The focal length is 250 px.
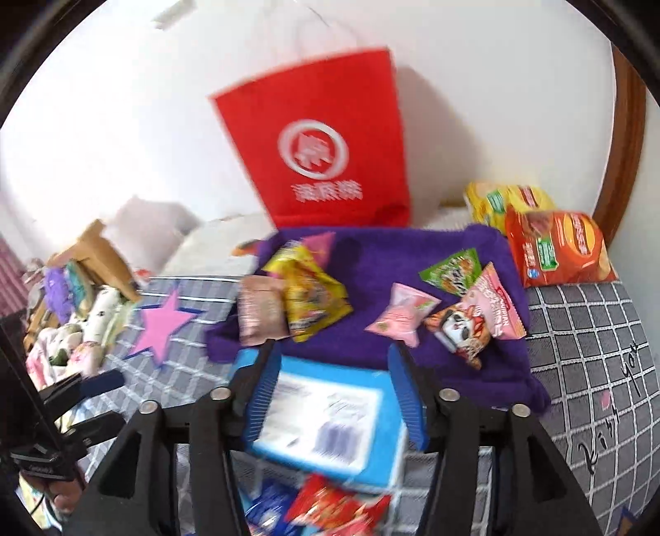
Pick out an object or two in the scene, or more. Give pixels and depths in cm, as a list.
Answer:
- purple cloth [371,256]: 34.3 cm

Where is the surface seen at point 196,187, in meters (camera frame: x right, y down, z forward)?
(-0.323, -0.218, 0.500)

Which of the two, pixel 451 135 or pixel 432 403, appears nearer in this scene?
pixel 432 403

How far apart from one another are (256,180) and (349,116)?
17.0cm

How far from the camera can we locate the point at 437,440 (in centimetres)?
6.0

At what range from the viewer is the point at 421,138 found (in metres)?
0.35

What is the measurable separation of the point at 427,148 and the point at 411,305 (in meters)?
0.28

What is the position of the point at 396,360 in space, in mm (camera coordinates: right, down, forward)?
(26, 34, 104)

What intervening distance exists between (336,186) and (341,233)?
67 millimetres

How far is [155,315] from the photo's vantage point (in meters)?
0.37

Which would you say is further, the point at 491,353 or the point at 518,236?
the point at 518,236

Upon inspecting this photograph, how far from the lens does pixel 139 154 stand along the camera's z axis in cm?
42.9

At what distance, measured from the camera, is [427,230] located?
319 millimetres

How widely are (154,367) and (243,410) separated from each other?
13.54 inches

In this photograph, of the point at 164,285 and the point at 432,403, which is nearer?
the point at 432,403

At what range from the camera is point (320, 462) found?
5.72 inches

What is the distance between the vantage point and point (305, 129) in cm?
26.6

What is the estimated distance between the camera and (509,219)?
28.4 centimetres
